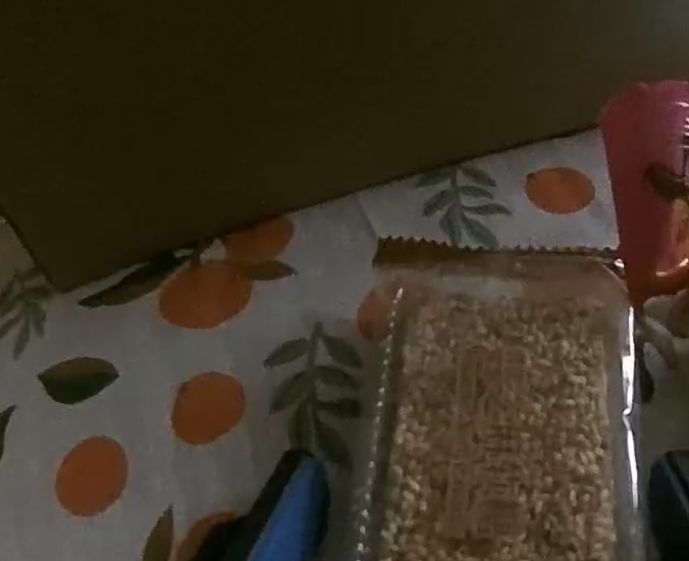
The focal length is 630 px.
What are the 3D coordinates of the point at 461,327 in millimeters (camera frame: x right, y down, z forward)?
(23, 9, 123)

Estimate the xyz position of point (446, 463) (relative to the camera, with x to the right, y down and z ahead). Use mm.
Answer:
(17, 32, 105)

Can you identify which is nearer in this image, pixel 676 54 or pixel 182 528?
pixel 182 528

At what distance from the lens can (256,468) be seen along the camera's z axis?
0.437 feet

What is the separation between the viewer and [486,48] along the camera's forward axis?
0.506 feet

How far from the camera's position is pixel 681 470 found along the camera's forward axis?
0.298ft

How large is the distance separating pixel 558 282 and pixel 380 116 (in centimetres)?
6.9

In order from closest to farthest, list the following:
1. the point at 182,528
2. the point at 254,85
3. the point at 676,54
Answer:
the point at 182,528 → the point at 254,85 → the point at 676,54

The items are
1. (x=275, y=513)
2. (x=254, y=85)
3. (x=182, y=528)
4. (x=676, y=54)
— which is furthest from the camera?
(x=676, y=54)

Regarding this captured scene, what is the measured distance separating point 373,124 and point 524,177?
0.159 ft

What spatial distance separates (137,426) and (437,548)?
0.083m

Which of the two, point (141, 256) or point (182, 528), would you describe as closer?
point (182, 528)

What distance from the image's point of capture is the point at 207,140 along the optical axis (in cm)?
15.6

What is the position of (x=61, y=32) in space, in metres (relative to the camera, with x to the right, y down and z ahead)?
(-0.066, -0.054, 0.122)

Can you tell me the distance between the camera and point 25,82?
0.128 m

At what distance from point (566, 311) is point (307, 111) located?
0.270 feet

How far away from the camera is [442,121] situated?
6.74 inches

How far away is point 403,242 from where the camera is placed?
0.484ft

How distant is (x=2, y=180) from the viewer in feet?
0.476

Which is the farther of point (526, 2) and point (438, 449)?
point (526, 2)

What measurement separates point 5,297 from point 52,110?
0.078 m

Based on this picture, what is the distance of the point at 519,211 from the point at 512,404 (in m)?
0.075

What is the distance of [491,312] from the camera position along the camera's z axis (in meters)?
0.124
